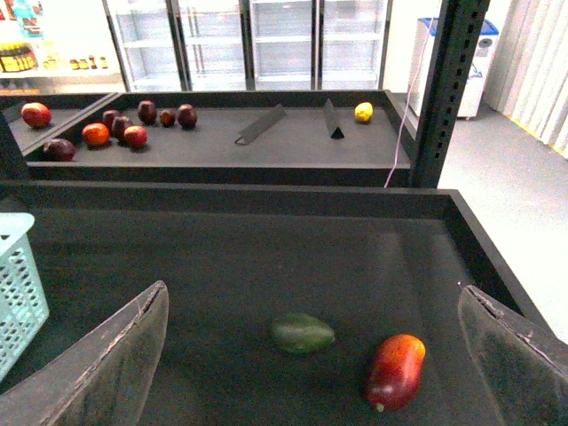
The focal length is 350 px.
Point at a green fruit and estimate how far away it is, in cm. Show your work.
Location: (303, 334)
Endpoints: (272, 333), (335, 333)
Span in the image = 335 - 272 = 63 px
Actual span ≈ 9.4 cm
Distance from the camera = focal length × actual span / span in the image = 350 × 9.4 / 63 = 52.2 cm
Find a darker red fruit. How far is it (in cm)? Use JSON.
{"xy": [395, 370], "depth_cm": 45.9}
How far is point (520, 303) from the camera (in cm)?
52.5
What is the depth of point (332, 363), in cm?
50.9
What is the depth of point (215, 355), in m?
0.529
